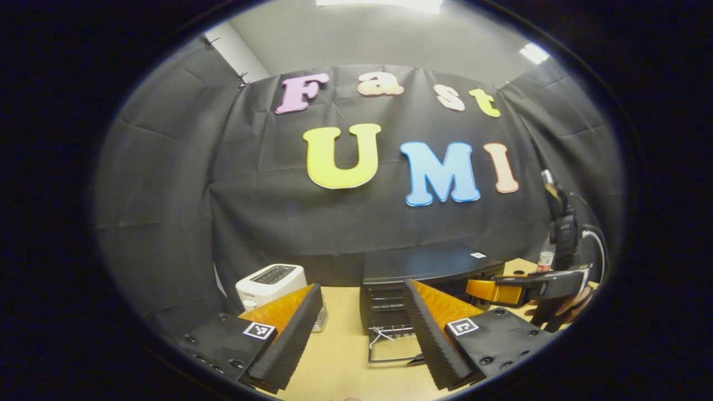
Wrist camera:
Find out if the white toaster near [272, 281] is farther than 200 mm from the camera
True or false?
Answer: true
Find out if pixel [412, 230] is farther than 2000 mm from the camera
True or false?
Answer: false
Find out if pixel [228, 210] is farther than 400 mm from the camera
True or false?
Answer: true
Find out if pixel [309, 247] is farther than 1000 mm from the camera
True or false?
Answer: false
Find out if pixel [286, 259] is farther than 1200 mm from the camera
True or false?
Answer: false
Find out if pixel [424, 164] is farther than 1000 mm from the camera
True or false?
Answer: false
